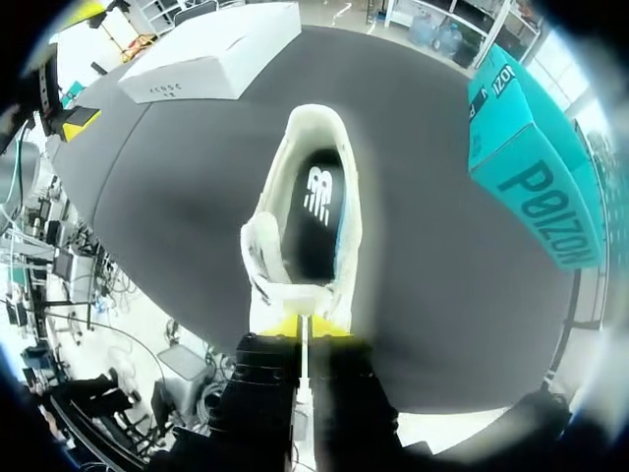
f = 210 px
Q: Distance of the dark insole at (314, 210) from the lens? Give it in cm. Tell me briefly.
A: 21.1 cm from the camera.
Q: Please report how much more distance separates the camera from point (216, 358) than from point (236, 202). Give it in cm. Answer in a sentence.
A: I'd say 56.9 cm.
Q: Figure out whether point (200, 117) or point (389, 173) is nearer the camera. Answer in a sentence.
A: Point (389, 173) is closer to the camera.
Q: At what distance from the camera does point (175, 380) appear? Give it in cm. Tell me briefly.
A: About 62.8 cm.
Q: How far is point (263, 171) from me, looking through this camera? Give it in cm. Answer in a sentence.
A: Its depth is about 26.0 cm.
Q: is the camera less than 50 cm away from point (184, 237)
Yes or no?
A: yes
